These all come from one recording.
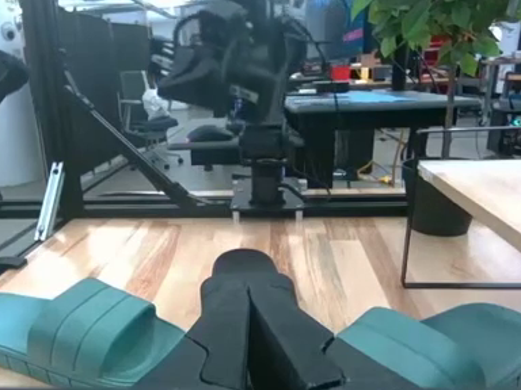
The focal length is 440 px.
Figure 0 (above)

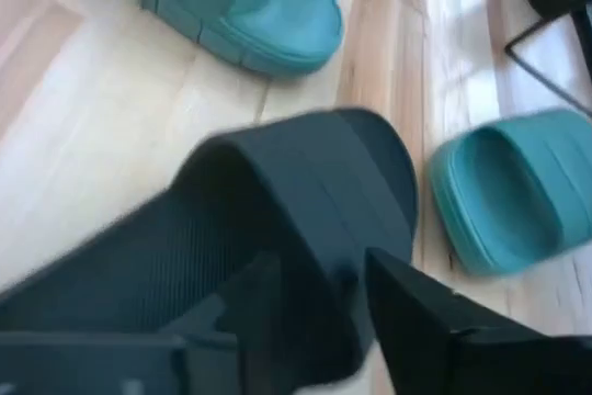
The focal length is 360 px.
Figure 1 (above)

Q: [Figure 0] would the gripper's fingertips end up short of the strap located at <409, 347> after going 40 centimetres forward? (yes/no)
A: No
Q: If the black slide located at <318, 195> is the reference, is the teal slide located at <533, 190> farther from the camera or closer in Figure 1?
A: Farther
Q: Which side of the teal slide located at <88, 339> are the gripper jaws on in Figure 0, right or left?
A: Right
